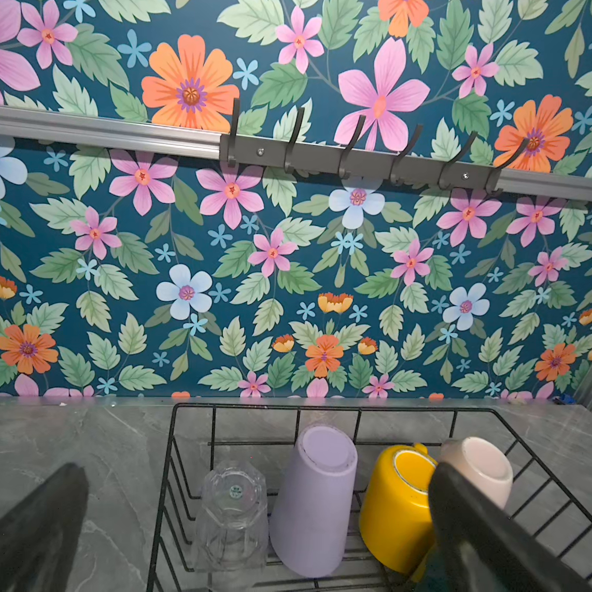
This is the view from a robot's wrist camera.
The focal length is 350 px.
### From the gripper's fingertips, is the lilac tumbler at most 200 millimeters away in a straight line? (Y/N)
N.

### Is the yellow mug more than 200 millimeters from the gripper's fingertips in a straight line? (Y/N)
Y.

